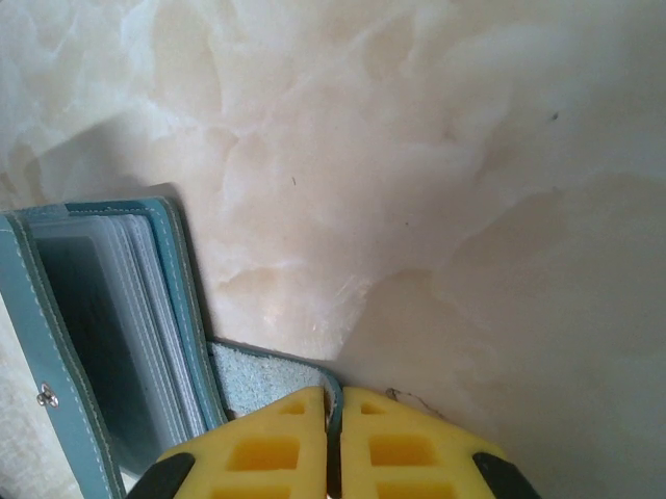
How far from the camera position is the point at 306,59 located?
0.072 m

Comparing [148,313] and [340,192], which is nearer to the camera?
[340,192]

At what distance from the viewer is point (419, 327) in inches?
3.00

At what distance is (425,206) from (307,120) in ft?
0.089

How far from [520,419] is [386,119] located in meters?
0.057

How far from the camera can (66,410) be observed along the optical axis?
0.336ft

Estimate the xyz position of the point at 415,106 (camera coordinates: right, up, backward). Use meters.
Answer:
(0.013, 0.023, -0.064)

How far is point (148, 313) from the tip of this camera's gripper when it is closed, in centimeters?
5.2

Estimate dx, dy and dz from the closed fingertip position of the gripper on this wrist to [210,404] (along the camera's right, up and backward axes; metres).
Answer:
(-0.034, -0.006, -0.018)

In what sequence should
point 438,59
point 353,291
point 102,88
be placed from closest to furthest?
point 438,59, point 353,291, point 102,88

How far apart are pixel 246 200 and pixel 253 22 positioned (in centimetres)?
3.5

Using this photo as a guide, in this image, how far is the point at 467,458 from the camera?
61mm

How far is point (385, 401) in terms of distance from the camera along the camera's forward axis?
0.082m

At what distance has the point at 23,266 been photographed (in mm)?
84

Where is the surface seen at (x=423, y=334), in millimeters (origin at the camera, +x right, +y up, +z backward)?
(17, -15, -76)

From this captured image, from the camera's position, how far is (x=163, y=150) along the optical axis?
0.332 feet

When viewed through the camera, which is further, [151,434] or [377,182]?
[151,434]

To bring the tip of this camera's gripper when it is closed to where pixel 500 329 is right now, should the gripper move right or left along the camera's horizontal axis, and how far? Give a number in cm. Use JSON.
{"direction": "right", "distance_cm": 2.7}

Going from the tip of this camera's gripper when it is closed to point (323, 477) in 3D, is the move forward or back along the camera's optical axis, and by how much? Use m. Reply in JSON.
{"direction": "back", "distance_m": 0.035}

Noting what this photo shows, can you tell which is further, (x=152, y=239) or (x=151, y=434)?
(x=151, y=434)

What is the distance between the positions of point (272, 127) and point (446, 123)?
0.035m

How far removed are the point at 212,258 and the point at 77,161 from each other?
2.42 inches

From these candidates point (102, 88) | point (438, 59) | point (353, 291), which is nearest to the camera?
point (438, 59)

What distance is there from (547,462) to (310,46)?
0.083 meters

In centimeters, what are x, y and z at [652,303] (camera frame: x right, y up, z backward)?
(4.3, -0.7, -5.5)

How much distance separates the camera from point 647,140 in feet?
0.163

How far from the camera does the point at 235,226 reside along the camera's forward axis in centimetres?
9.5
